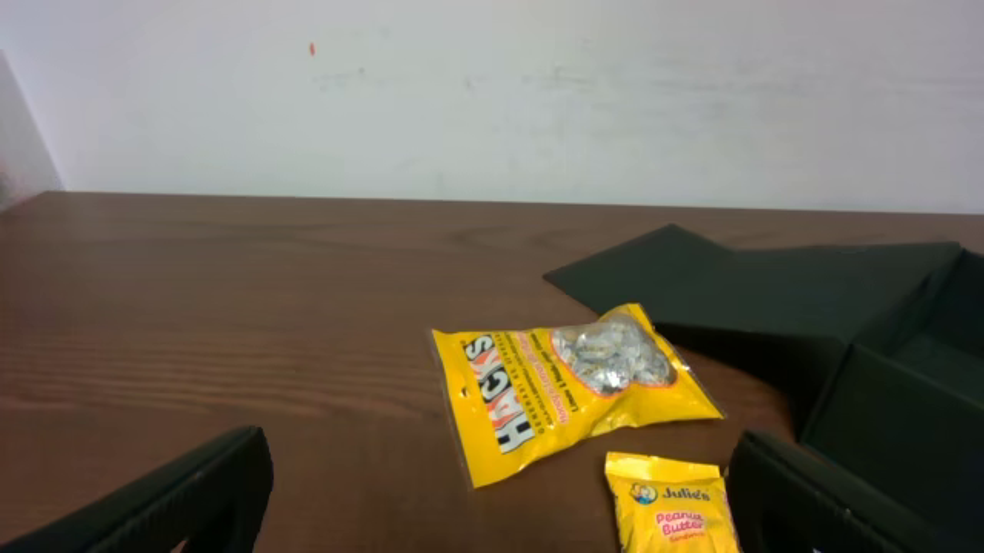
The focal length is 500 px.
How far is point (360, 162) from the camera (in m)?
0.615
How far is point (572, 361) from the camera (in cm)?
31.7
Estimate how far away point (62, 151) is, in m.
0.609
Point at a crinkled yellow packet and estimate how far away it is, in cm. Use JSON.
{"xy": [548, 384], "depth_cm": 30.2}
